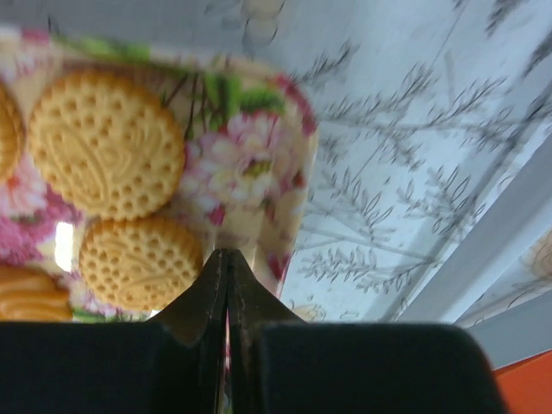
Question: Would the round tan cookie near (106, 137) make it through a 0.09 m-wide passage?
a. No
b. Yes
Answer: b.

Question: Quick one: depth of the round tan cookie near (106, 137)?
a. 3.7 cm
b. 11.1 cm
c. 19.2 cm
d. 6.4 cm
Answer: b.

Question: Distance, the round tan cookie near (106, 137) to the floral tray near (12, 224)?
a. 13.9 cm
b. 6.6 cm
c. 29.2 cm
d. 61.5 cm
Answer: b.

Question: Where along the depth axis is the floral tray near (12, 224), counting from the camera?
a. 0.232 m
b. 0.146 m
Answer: b.

